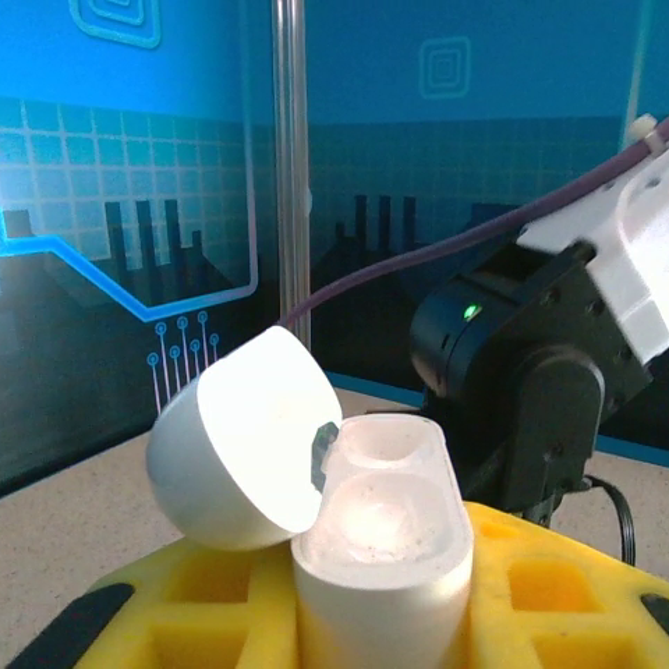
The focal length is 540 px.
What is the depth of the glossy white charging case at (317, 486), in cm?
6.2
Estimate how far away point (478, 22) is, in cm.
70.0
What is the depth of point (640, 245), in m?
0.18
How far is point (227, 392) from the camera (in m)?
0.07
